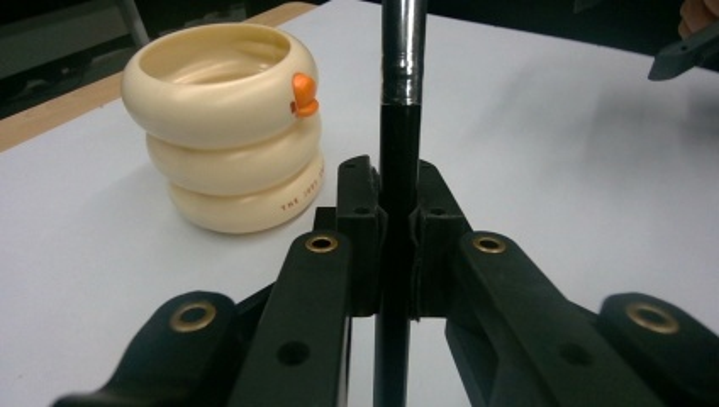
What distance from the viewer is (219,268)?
0.710 ft

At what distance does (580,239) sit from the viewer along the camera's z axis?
0.234 metres

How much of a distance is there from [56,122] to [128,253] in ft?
0.766

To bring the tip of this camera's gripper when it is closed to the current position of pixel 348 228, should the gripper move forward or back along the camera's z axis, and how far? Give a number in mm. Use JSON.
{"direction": "back", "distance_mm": 32}

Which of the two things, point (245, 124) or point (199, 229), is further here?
point (199, 229)

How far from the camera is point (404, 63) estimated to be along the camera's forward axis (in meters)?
0.073

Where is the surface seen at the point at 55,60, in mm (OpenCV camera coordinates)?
(-1175, -555, 1409)

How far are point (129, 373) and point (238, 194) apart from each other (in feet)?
0.543

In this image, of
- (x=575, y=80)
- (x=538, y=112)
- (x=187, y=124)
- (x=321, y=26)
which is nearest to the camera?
(x=187, y=124)

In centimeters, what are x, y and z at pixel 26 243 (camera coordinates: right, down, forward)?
(-20.9, 2.5, 22.9)

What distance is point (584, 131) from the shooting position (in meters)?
0.323

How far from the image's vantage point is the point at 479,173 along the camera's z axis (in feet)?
0.921

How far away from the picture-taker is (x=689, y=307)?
0.656 ft

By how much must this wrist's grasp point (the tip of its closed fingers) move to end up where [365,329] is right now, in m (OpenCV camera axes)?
(-0.002, 0.070, 0.084)

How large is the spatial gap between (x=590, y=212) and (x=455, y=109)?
15.2 centimetres

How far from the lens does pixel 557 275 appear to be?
21.5 centimetres

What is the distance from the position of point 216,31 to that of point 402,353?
0.716ft

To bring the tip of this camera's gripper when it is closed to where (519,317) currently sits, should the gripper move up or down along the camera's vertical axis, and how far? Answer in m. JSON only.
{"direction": "down", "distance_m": 0.021}

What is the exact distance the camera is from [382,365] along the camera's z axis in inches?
3.61

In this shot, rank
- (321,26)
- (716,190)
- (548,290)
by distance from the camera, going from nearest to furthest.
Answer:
(548,290)
(716,190)
(321,26)

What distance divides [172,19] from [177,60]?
2355 mm

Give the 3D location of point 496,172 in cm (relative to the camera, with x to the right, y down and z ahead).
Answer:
(10.5, -2.4, 28.2)

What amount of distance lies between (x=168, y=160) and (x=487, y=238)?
17.7cm

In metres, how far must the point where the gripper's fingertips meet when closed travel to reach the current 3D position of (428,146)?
0.209

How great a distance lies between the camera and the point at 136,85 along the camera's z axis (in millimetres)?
175

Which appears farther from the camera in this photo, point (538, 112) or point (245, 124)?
point (538, 112)
